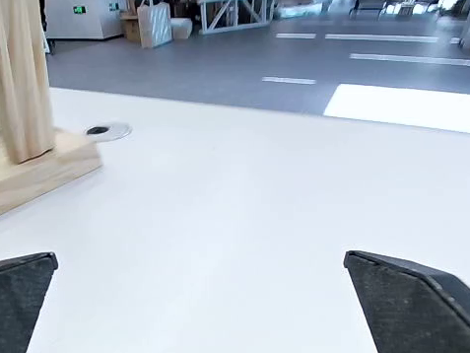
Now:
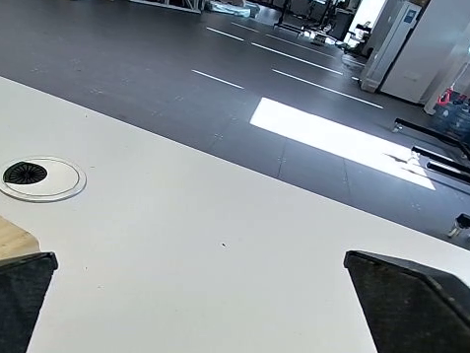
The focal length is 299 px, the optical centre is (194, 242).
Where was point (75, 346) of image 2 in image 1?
[112, 191]
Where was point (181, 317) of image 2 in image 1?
[176, 179]
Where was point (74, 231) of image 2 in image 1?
[119, 151]
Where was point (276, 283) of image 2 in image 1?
[251, 162]
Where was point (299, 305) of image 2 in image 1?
[265, 170]
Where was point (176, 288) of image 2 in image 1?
[177, 169]
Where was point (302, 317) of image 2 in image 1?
[264, 176]
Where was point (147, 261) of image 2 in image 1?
[161, 159]
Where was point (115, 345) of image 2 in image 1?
[134, 190]
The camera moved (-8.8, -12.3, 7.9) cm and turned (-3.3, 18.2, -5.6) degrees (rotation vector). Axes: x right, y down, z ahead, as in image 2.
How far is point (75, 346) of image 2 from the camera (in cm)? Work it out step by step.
Match in image 1: (112, 191)
Lens distortion: small
Corrected for the turn = (112, 191) rotated by (3.3, -18.2, 5.6) degrees = (2, 149)
Parallax in y = 149 − 346 = -197 px
Pixels from centre = 149 − 242 = -93 px
Depth = (focal length × move down − pixels from centre × move ahead) ÷ parallax = (299 × (-12.3) − (-93) × 7.9) ÷ (-197) = (-3677.7 − (-734.7)) ÷ (-197) = -2943 ÷ (-197) = 14.9 cm
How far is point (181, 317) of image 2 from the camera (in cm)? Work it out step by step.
Match in image 1: (176, 179)
Lens distortion: small
Corrected for the turn = (176, 179) rotated by (3.3, -18.2, 5.6) degrees = (82, 149)
Parallax in y = 149 − 317 = -168 px
Pixels from centre = 149 − 242 = -93 px
Depth = (focal length × move down − pixels from centre × move ahead) ÷ parallax = (299 × (-12.3) − (-93) × 7.9) ÷ (-168) = (-3677.7 − (-734.7)) ÷ (-168) = -2943 ÷ (-168) = 17.5 cm
